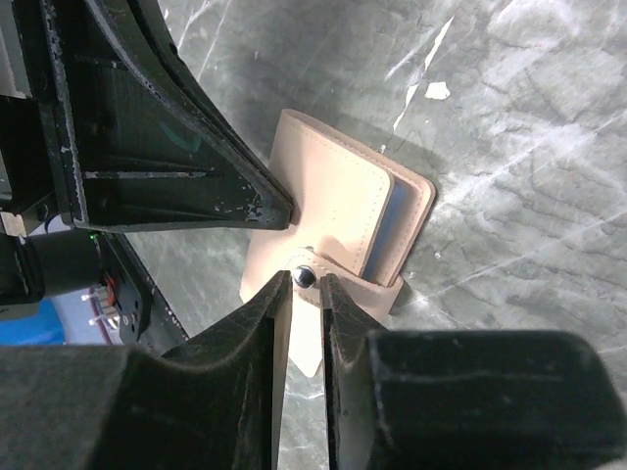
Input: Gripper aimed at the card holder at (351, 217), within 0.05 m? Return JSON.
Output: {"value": true}
